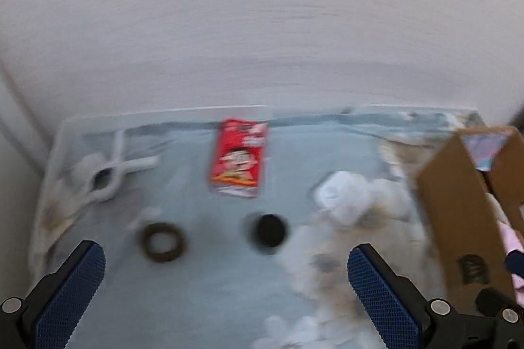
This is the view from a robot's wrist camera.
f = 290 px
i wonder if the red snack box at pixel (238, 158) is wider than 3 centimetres Yes.
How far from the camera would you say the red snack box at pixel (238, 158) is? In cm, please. 32.6 centimetres or so.
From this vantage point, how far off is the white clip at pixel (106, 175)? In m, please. It's 0.332 metres away.
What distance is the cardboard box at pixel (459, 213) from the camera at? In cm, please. Estimated at 24.9 centimetres.
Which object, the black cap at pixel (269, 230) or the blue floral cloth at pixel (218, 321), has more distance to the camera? The more distant is the black cap.
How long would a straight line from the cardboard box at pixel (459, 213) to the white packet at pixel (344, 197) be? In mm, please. Close to 143 millimetres.
